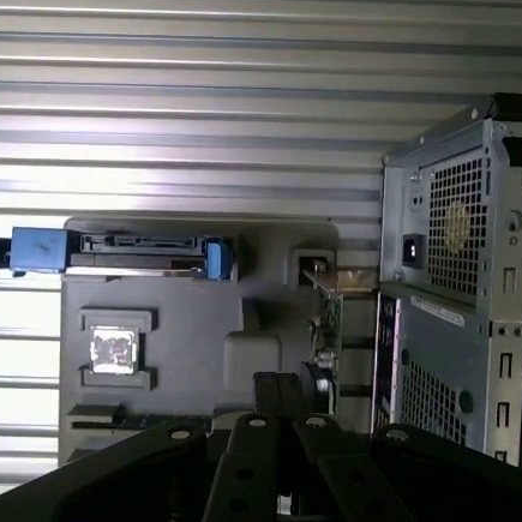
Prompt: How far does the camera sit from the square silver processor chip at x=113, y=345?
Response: It's 14.2 inches away.

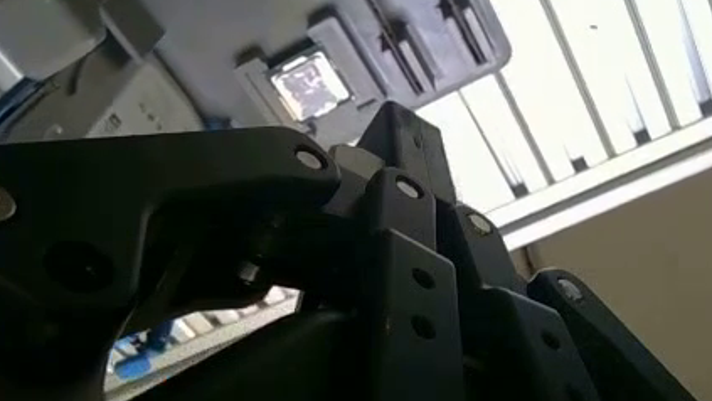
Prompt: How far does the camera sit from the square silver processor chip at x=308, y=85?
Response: It's 14.2 inches away.

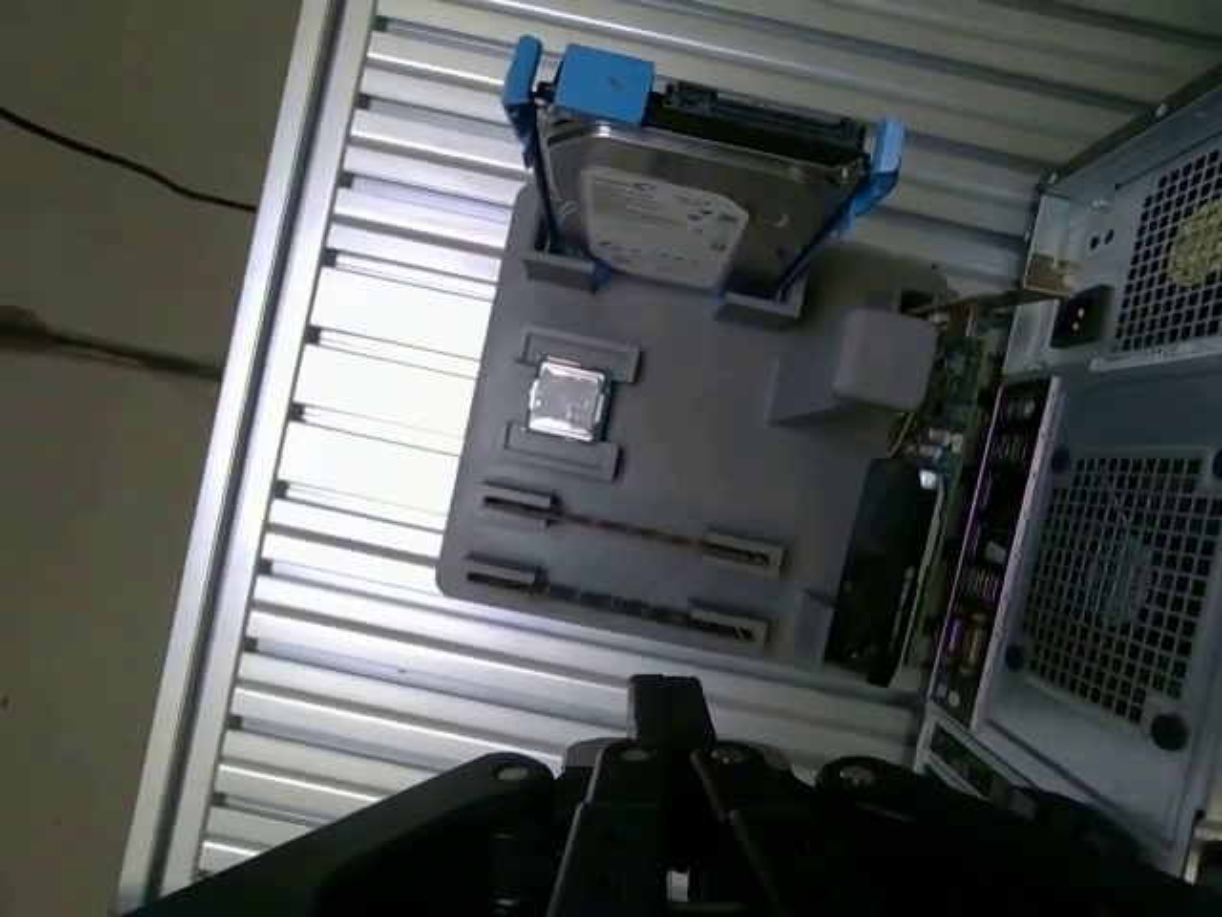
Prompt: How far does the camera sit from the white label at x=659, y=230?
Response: It's 11.5 inches away.

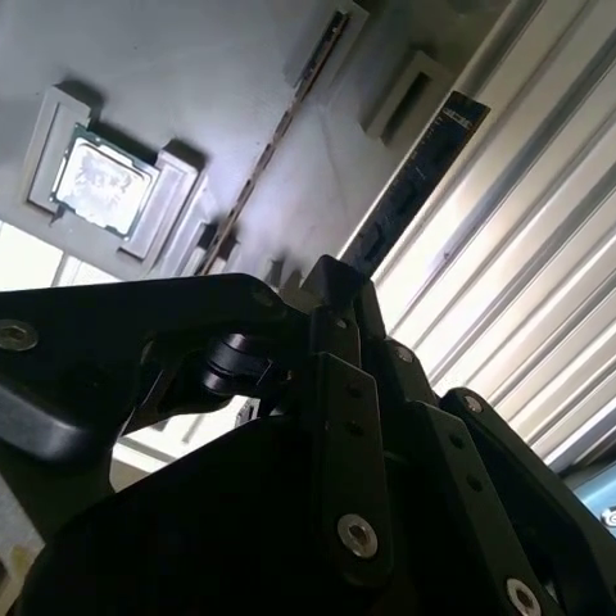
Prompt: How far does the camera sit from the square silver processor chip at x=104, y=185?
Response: It's 8.4 inches away.

